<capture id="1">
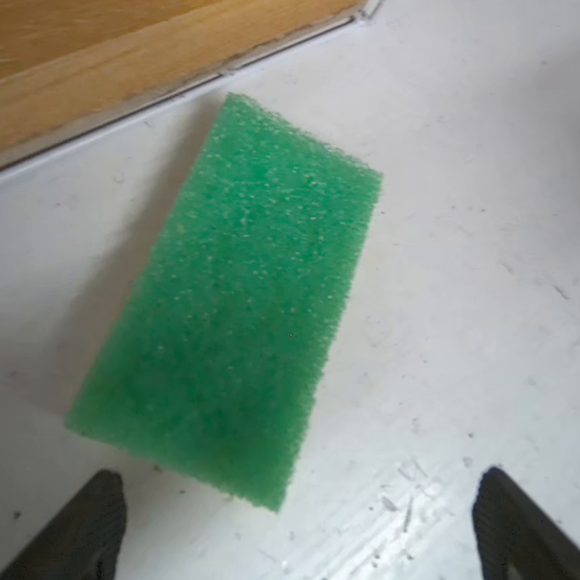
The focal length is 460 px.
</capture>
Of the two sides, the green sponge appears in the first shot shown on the left.
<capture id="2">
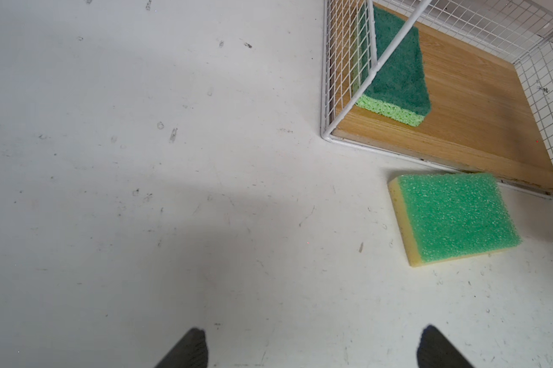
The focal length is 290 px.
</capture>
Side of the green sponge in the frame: right.
